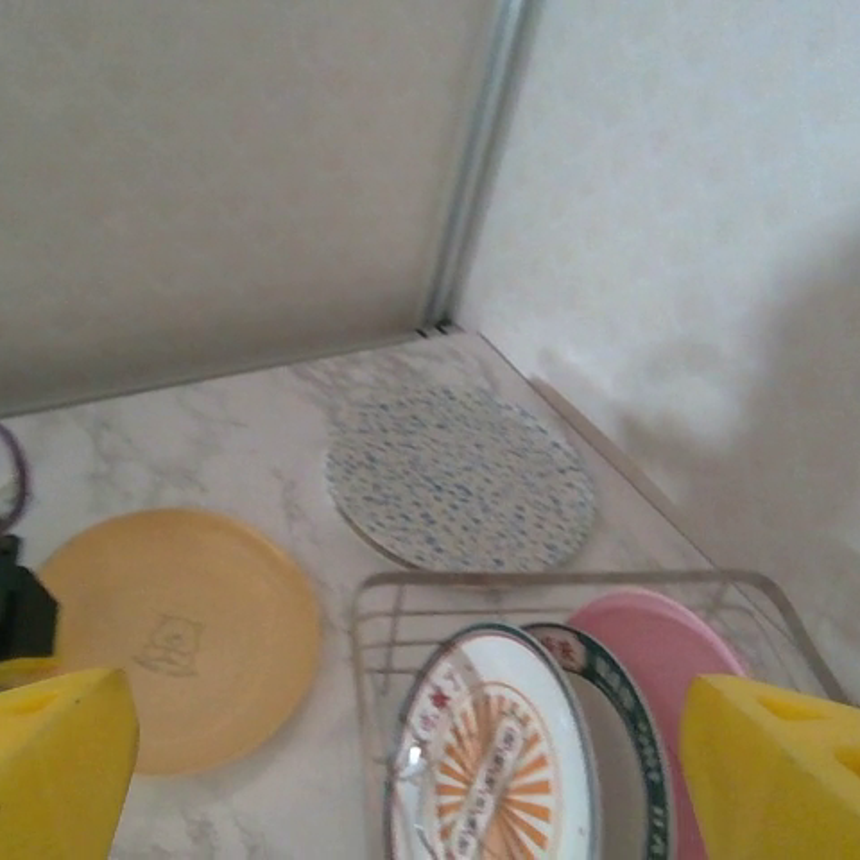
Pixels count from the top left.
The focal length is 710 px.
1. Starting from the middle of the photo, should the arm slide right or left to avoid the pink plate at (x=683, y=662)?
Left.
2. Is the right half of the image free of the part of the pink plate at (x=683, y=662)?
No.
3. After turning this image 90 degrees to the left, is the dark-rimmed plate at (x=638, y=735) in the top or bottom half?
Top.
